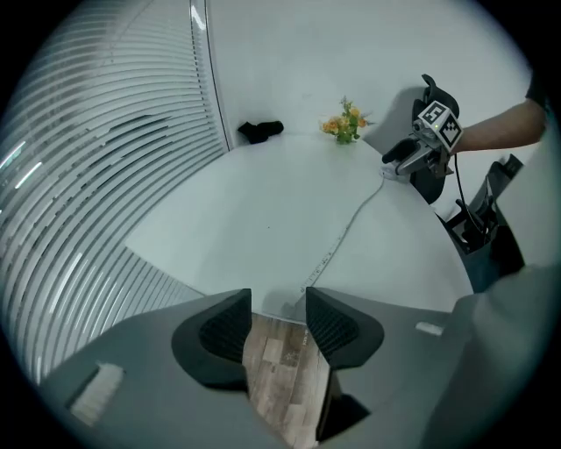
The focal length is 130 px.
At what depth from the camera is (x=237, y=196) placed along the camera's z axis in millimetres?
240

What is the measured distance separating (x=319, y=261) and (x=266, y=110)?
0.808 m

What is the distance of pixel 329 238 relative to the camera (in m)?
0.161

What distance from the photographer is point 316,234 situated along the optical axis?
167 millimetres

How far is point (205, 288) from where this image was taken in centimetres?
12.6

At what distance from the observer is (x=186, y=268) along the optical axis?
142 millimetres

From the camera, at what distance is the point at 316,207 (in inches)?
7.97

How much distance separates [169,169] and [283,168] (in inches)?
12.45

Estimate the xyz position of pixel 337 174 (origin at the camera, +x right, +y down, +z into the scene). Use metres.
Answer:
(0.130, -0.114, 0.278)

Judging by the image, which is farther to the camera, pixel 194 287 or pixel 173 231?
pixel 173 231

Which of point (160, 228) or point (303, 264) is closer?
point (303, 264)

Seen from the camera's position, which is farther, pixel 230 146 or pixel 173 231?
pixel 230 146

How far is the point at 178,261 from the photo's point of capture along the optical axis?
150 mm

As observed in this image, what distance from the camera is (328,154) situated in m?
0.375

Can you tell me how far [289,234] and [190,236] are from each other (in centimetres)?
14.9

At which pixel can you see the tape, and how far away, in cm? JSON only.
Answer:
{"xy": [344, 235], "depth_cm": 16.1}

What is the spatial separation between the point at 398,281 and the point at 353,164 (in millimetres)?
317

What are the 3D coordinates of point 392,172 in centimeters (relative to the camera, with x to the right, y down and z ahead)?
(27.4, -12.7, 25.5)
